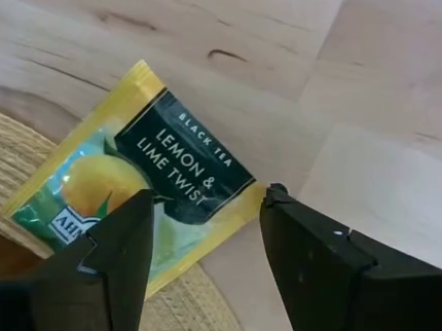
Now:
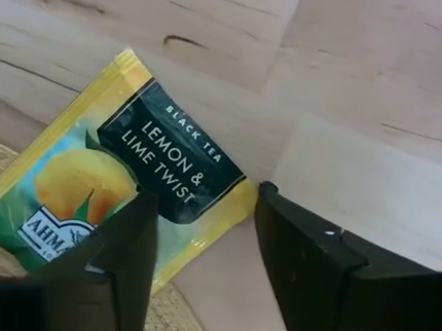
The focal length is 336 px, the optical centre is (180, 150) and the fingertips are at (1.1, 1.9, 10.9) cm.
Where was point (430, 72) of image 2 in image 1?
out of view
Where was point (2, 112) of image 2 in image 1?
[61, 117]
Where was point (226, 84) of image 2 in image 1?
[264, 94]
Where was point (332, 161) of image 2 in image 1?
[363, 166]
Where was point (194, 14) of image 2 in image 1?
[236, 31]
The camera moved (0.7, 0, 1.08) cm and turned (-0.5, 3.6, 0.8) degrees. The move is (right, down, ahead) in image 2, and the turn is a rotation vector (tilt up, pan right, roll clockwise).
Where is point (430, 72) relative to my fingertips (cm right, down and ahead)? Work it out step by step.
Match in image 1: out of view, so can't triangulate
Depth ≈ 9.9 cm
Right of the camera = (x - centre x) · depth / focal length = (430 - 180) · 9.9 / 336 = 7.4 cm
Down from the camera = (y - centre y) · depth / focal length = (72 - 150) · 9.9 / 336 = -2.3 cm
From the fingertips = (right, down, depth) - fingertips = (7.4, -2.3, 9.9) - (1.1, 1.9, 10.9) = (6.3, -4.2, -1.0) cm
Between the fingers? no
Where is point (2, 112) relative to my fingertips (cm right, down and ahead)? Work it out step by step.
Match in image 1: (61, 117)
Lens distortion: small
With the camera's turn undone = (61, 117) rotated by (0.5, -3.6, -0.8) degrees = (36, 115)
Parallax in x = 36 - 2 = 34 px
Pixels from centre = 36 - 180 = -144 px
Depth = (focal length · move right - pixels from centre · move ahead) / parallax = (336 · 0.7 - (-144) · 1.08) / 34 = (235.2 - (-155.52)) / 34 = 390.72 / 34 = 11.5 cm
Right of the camera = (x - centre x) · depth / focal length = (2 - 180) · 11.5 / 336 = -6.1 cm
Down from the camera = (y - centre y) · depth / focal length = (112 - 150) · 11.5 / 336 = -1.3 cm
From the fingertips = (right, down, depth) - fingertips = (-6.1, -1.3, 11.5) - (1.1, 1.9, 10.9) = (-7.2, -3.2, 0.6) cm
Between the fingers? no
